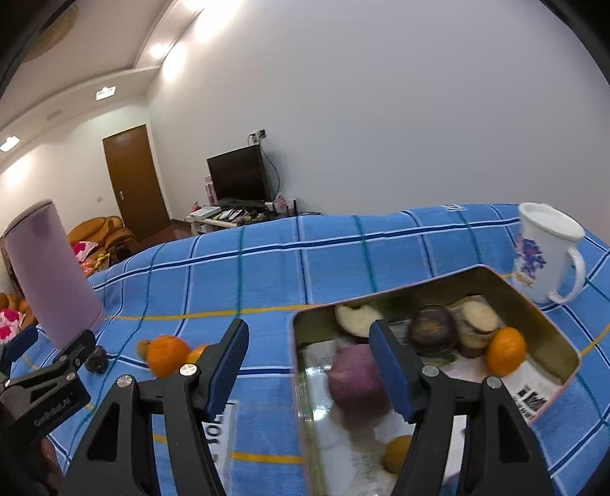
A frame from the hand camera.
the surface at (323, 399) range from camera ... 15.4 centimeters
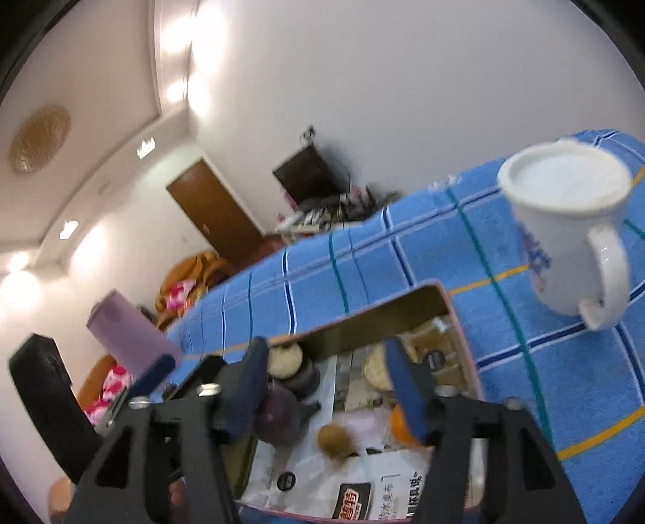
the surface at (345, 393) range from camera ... 19.0 centimeters
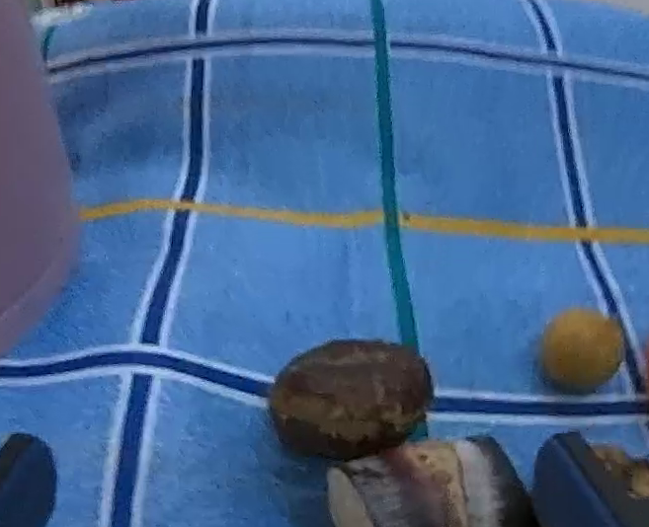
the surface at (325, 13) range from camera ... 24.6 centimeters
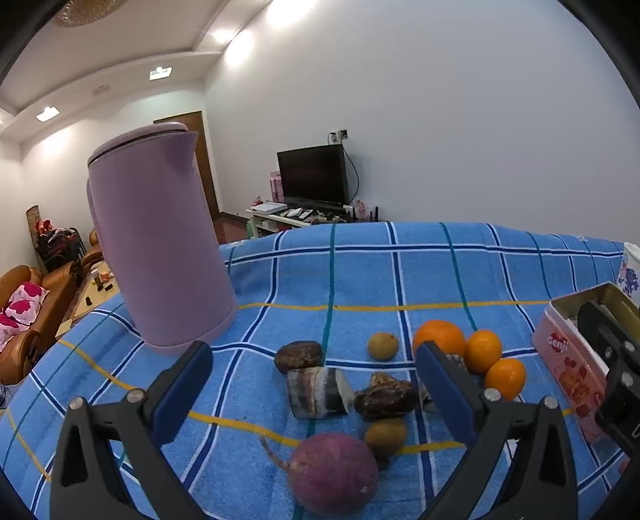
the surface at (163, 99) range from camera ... 276.2 centimeters
